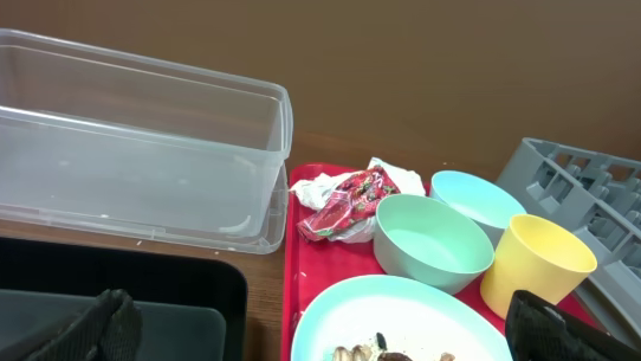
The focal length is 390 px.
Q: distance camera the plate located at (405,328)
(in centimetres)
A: About 31.0 centimetres.
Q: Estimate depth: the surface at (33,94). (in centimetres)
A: Close to 43.9 centimetres.
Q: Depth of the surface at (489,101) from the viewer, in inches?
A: Close to 24.5 inches.
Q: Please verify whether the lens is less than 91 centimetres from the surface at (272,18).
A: Yes
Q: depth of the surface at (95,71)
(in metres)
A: 0.433 metres or so.
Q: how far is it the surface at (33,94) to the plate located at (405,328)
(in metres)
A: It's about 0.473 metres.
